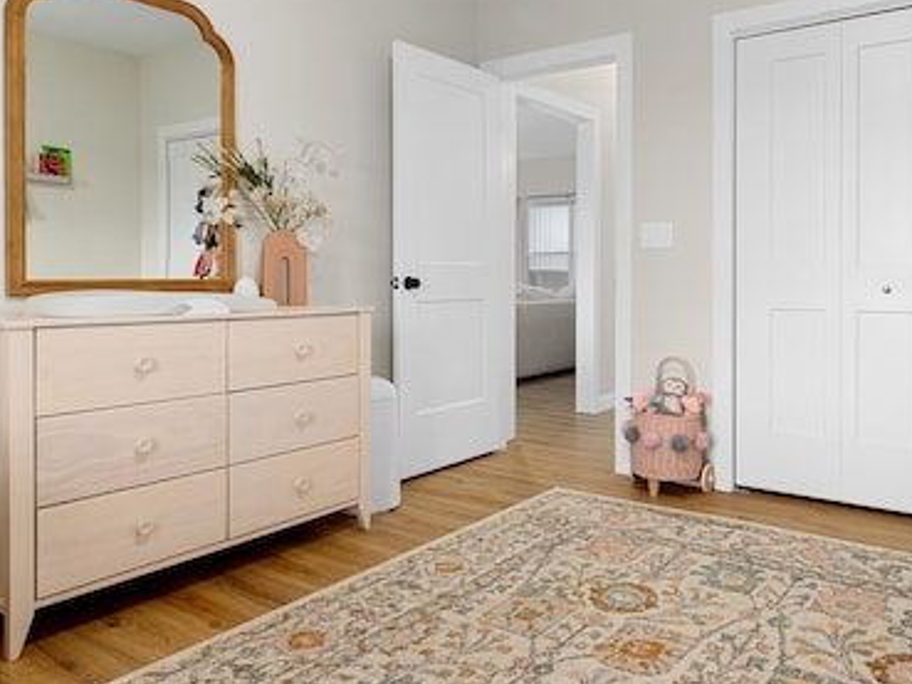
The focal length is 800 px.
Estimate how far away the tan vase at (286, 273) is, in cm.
299.6
